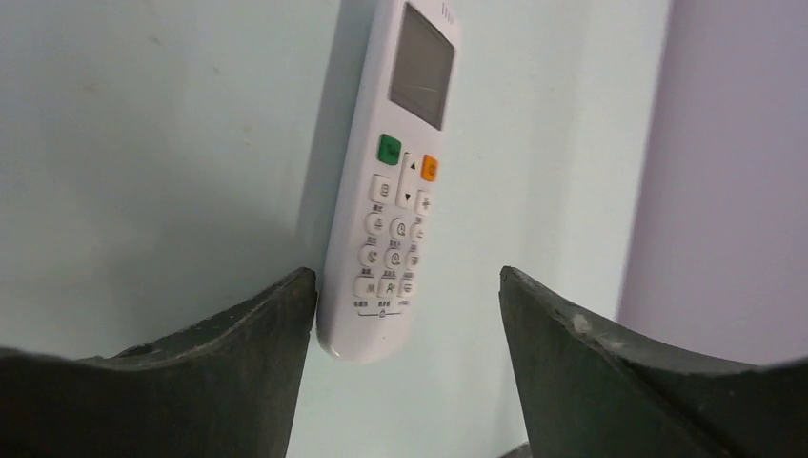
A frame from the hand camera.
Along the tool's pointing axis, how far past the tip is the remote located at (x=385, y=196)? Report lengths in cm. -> 2.5 cm
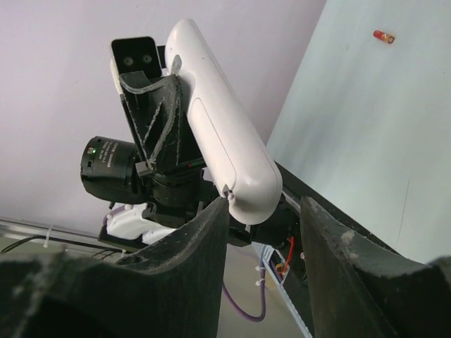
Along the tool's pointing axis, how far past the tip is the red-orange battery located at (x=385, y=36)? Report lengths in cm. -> 33.0 cm
